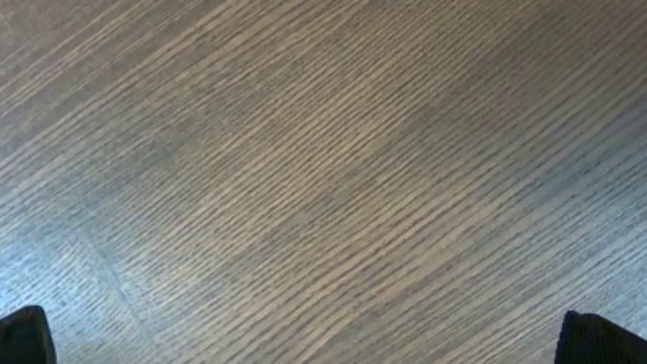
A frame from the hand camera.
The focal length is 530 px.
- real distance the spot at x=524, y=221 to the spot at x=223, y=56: 142 mm
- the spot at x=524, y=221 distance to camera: 216 mm
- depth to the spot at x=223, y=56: 221 mm
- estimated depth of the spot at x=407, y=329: 219 mm
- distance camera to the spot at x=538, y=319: 217 mm
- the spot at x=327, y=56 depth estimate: 218 mm
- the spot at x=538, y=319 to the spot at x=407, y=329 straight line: 53 mm
